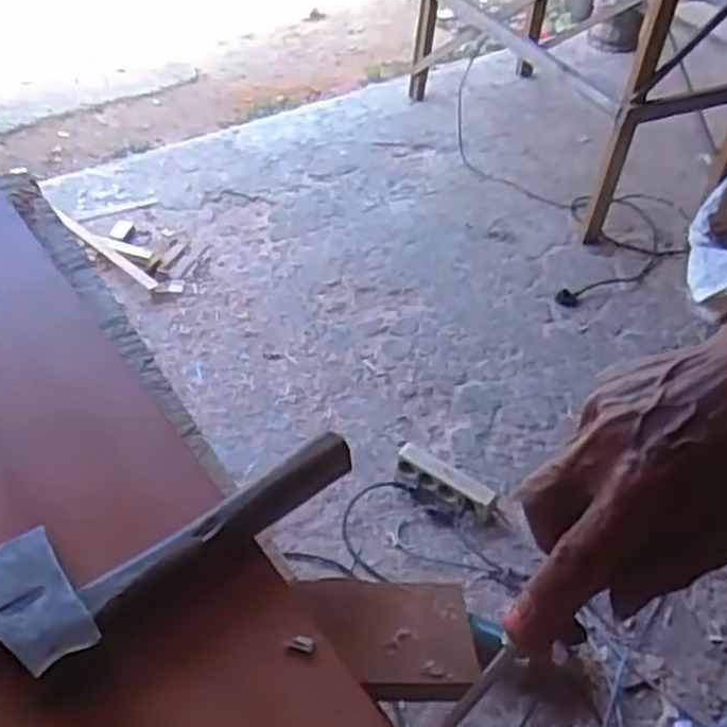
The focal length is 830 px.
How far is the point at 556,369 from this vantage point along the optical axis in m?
1.856

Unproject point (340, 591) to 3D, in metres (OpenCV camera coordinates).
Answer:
(-0.018, 0.160, 0.577)

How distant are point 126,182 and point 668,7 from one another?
1342 mm

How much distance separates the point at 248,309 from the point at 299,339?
15.6 centimetres

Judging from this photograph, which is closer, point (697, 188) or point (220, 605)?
point (220, 605)

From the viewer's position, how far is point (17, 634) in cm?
47.6

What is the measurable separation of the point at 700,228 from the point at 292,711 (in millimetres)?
2053

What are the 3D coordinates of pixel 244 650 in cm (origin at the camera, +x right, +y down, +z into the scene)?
(-7.8, 18.7, 53.0)

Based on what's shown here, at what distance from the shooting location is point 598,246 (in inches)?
85.34

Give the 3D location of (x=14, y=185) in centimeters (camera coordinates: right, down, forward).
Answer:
(-41.0, -20.8, 94.9)

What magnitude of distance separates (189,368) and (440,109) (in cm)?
134.7

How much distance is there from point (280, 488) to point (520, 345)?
1.386 m

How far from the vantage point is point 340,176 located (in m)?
2.340

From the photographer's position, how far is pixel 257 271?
2.033 metres

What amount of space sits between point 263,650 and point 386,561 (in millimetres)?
950

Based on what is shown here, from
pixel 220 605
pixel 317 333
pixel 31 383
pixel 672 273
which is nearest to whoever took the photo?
pixel 220 605

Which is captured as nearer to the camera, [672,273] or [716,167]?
[672,273]

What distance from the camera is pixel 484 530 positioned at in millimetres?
1533

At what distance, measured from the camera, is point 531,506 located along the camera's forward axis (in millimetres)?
383

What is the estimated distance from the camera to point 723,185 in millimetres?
2312

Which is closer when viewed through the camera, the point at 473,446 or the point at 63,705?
the point at 63,705

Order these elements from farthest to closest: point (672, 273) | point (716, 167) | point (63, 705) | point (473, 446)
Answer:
point (716, 167)
point (672, 273)
point (473, 446)
point (63, 705)

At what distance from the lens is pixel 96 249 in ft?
6.445
